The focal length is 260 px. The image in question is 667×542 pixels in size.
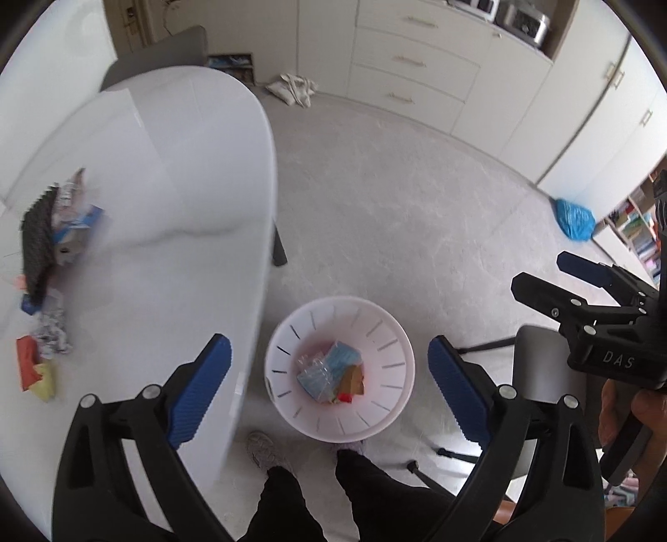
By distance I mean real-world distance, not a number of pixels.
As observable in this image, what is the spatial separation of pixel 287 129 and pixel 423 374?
1.523 meters

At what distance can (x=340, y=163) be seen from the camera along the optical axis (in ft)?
4.301

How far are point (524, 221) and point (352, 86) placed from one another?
1.485m

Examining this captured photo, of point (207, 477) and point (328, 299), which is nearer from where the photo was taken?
point (207, 477)

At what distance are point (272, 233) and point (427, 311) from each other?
91.6 cm

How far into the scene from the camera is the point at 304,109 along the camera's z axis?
5.009 feet

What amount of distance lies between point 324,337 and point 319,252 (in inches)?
21.41

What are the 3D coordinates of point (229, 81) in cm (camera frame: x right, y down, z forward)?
(-19.4, -37.2, 37.4)

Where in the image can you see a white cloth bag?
(291,90)

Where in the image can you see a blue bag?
[575, 217]

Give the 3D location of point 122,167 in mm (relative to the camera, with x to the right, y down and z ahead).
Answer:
(-315, -159, 272)

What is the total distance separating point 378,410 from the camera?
0.424 meters

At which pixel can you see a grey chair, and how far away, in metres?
(537, 375), 0.482 metres

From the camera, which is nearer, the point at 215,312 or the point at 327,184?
the point at 215,312

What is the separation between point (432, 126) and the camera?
149.4 cm

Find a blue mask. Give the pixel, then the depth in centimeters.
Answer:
[339,363], 61.4 centimeters

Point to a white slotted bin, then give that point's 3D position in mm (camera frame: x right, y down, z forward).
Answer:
(387, 333), at (111, 116, 468)

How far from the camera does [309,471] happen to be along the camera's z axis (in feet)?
2.374

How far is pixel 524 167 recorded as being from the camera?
1355 mm

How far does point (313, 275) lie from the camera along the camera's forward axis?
103.9 centimetres

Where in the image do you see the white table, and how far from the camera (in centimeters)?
(167, 209), 24.4 centimeters

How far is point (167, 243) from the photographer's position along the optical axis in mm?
227

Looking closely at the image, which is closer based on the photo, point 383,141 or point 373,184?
point 373,184
